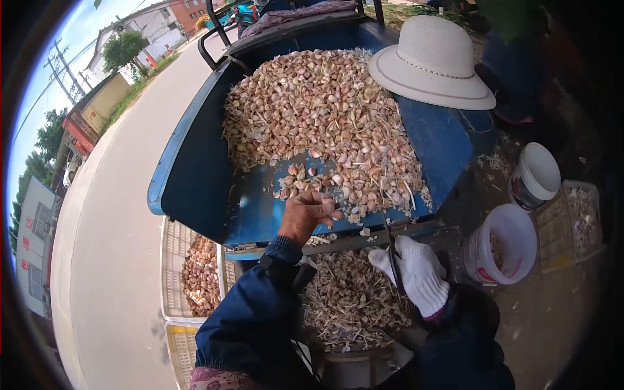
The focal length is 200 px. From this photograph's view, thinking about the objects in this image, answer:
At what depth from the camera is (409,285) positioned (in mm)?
235

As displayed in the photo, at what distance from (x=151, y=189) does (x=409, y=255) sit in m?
0.595

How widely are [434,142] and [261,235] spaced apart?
0.499 metres

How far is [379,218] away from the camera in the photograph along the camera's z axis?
0.478 metres

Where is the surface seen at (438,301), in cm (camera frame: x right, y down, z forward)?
(17.2, 14.0, 20.7)

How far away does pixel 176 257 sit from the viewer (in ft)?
2.525

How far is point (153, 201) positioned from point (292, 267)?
14.74 inches

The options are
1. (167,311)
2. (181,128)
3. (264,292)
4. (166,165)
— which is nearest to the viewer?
(264,292)

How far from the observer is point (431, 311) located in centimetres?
20.7

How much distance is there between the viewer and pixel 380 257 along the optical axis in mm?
261

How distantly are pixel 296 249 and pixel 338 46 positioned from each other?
1362 mm

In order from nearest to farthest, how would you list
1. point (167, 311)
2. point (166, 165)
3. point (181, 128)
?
point (166, 165), point (181, 128), point (167, 311)

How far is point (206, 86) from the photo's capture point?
0.635m

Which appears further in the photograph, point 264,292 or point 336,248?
point 336,248

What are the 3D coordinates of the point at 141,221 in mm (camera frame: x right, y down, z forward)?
(-1363, 182, 1155)

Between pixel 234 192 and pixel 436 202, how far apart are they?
2.017 ft

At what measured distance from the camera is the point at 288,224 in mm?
350

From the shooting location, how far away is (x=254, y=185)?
24.95 inches

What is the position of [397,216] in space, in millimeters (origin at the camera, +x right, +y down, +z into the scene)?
(211, 42, 460)

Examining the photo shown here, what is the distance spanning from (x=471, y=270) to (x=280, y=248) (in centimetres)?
71.9

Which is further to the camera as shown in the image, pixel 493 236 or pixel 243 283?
pixel 493 236

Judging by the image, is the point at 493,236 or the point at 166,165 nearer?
the point at 166,165

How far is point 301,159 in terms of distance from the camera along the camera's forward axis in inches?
24.84
